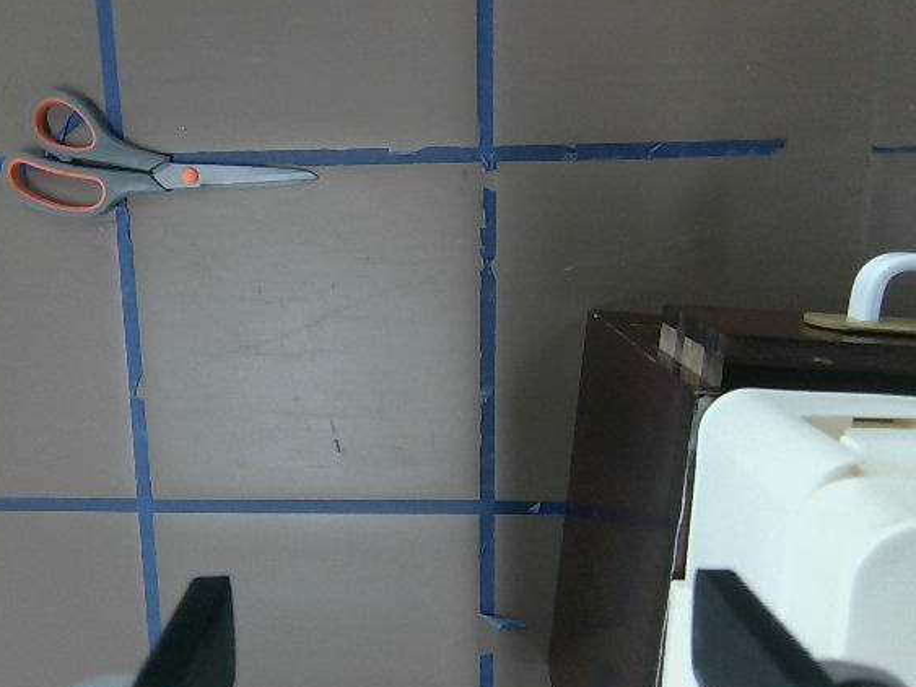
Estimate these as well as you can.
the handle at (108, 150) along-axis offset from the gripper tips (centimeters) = 34.0
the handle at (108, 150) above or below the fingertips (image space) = above
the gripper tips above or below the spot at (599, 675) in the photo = above
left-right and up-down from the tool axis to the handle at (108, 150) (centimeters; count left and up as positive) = (+20.0, +13.3)
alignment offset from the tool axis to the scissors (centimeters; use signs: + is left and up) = (+22.1, +11.4)
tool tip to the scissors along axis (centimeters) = 34.6
